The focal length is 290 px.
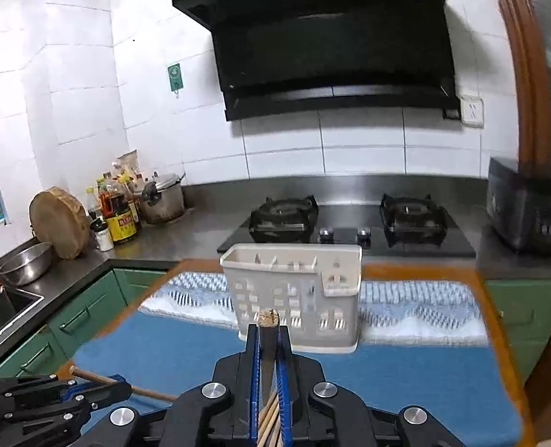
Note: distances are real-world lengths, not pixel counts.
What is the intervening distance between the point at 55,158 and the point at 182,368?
1096 millimetres

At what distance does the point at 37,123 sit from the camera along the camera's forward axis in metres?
0.961

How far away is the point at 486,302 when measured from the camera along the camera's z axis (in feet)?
1.461

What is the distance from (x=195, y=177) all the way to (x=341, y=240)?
0.805 meters

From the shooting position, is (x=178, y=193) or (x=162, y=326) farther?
(x=178, y=193)

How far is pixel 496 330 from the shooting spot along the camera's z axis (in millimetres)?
374

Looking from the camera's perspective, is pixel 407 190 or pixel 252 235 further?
pixel 407 190

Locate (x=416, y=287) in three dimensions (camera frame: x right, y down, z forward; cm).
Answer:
(27.3, 11.7, 51.1)

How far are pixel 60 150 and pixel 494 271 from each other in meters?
1.582

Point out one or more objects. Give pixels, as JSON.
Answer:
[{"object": "gas hob", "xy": [350, 226]}, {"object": "sink", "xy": [3, 303]}]

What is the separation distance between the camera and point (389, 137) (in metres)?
1.048

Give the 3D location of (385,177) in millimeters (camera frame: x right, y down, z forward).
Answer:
(429, -186, 1084)

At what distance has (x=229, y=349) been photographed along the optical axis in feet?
1.420

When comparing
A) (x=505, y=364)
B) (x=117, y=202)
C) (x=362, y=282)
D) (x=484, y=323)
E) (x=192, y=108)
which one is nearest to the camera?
(x=505, y=364)

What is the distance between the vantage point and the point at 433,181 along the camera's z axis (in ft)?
3.375

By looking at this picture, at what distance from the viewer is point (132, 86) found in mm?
1257

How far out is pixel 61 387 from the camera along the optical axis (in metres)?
0.164

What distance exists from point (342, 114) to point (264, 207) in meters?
0.478
